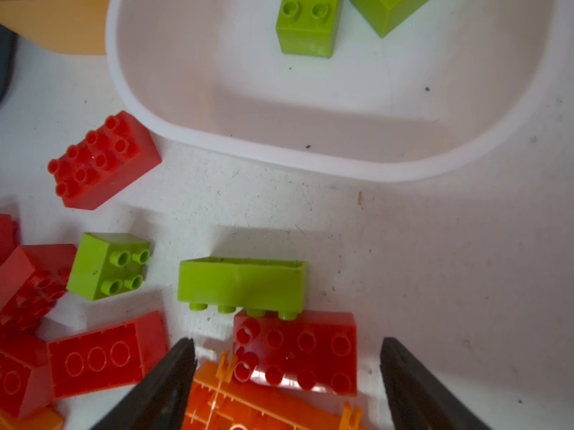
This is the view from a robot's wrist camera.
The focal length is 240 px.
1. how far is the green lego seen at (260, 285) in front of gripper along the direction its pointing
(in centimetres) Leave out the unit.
2.9
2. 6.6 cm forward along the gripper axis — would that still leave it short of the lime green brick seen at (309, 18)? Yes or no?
yes
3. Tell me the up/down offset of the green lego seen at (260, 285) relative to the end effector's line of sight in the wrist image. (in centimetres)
up: 0.5
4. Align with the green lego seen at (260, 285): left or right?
left
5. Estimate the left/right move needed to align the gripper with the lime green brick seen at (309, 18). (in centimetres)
right: 1.5
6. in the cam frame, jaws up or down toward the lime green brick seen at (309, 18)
up
